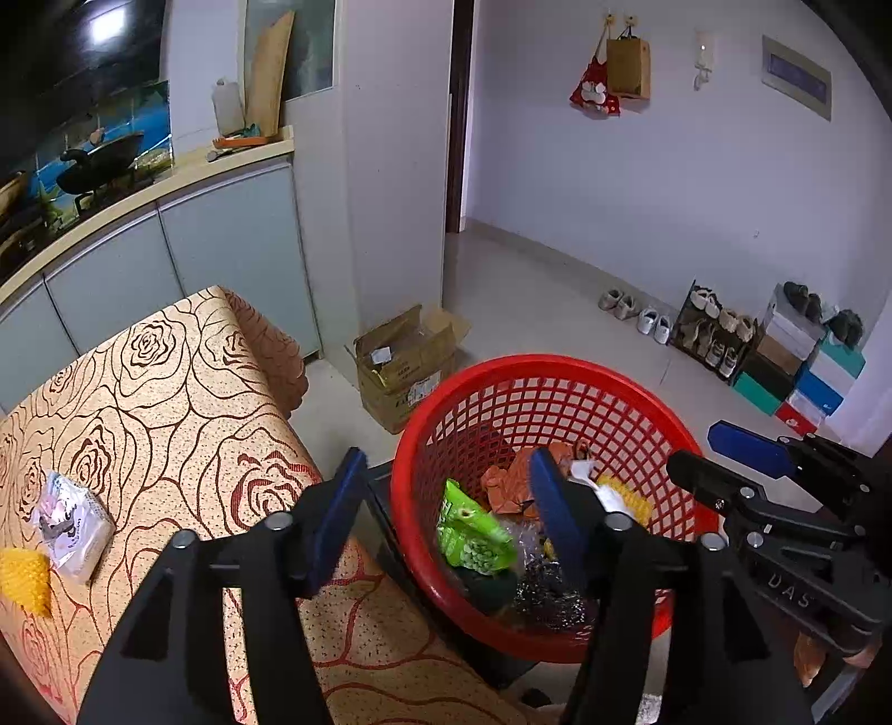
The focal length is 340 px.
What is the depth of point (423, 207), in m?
0.839
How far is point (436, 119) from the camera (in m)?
0.688
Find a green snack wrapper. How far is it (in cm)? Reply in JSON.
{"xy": [472, 540], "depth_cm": 19.4}
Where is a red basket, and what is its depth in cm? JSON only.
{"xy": [500, 406], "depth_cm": 26.0}
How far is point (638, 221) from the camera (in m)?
1.427
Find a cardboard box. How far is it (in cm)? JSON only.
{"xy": [422, 343], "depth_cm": 92.0}
